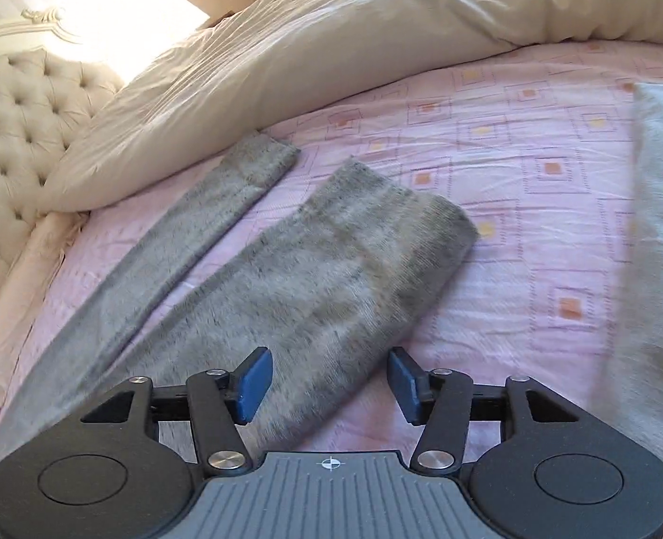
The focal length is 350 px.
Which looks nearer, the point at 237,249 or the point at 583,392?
the point at 583,392

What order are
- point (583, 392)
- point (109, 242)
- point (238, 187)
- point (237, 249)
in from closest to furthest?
1. point (583, 392)
2. point (237, 249)
3. point (238, 187)
4. point (109, 242)

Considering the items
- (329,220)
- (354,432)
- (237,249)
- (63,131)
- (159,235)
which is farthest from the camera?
(63,131)

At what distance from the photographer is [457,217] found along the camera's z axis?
162 millimetres

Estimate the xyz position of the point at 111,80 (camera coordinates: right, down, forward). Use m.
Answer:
(-0.913, -0.789, 1.109)

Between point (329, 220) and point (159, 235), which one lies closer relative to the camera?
point (329, 220)

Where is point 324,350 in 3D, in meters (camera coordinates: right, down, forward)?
(-0.003, 0.038, 0.163)

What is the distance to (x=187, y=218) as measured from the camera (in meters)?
0.354

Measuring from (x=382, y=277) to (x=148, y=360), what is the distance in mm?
194

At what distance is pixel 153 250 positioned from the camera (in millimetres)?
358

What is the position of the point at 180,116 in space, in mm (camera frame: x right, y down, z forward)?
(-215, -218, 438)

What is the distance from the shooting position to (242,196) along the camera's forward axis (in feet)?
0.991

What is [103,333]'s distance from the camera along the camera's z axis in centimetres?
31.7

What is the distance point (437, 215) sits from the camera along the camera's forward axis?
0.165 meters

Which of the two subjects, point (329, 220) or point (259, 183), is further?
point (259, 183)

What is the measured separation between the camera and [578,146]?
163 millimetres

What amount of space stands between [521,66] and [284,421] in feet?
1.007

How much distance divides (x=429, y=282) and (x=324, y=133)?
0.690ft

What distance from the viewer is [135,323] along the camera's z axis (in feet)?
0.920

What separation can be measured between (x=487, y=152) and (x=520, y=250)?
0.079 m

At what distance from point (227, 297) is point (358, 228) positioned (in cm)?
9.9

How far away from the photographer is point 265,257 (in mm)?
234

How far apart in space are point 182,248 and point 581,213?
31.6 centimetres
